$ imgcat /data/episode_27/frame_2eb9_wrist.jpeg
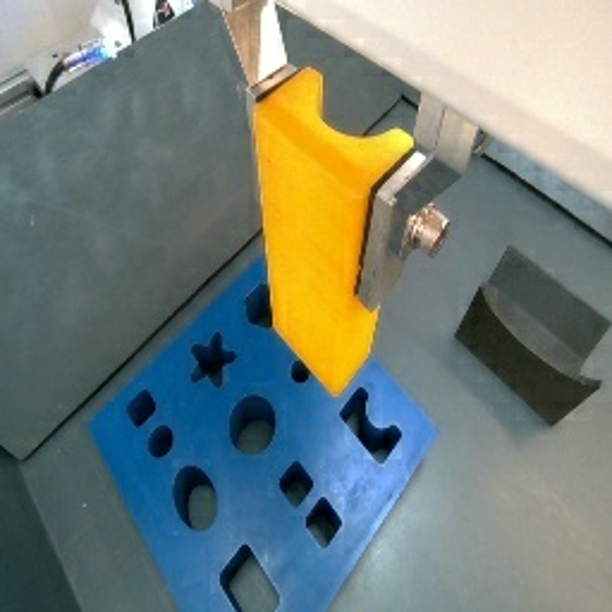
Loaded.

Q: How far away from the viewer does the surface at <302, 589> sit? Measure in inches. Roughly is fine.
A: Its depth is about 11 inches.
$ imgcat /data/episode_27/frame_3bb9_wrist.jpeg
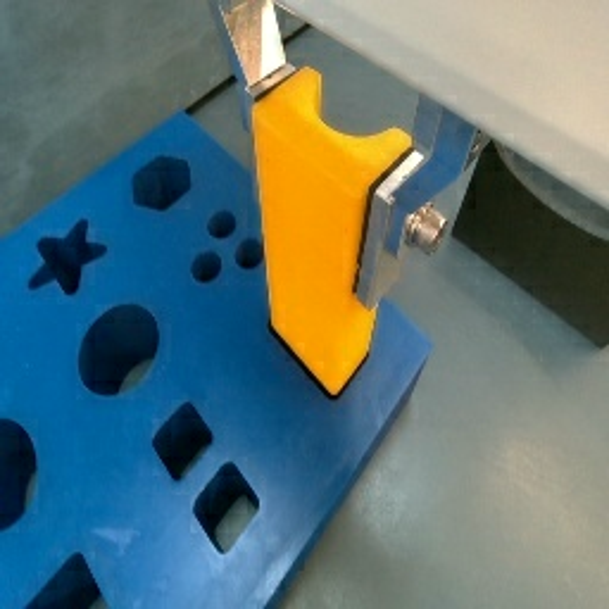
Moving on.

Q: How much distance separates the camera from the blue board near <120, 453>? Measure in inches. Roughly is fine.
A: The depth is 7 inches.
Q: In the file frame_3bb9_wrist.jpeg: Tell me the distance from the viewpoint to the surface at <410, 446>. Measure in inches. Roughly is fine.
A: 9 inches from the camera.
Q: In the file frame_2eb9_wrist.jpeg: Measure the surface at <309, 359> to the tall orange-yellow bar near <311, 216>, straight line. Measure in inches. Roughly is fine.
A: roughly 3 inches
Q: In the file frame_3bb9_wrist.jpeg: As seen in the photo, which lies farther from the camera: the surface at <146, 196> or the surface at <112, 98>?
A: The surface at <112, 98> is further away.
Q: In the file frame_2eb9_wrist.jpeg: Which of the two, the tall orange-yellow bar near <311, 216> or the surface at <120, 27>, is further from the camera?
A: The surface at <120, 27> is farther.
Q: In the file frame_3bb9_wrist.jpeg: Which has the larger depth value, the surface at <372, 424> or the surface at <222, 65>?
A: My answer is the surface at <222, 65>.
